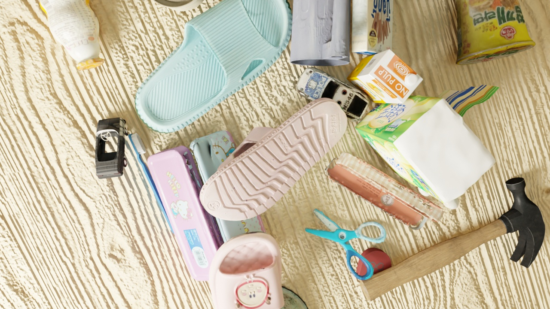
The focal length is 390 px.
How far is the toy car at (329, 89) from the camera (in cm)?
58.7
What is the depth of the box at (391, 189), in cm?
60.7
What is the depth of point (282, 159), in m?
0.540
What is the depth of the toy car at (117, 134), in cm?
56.7
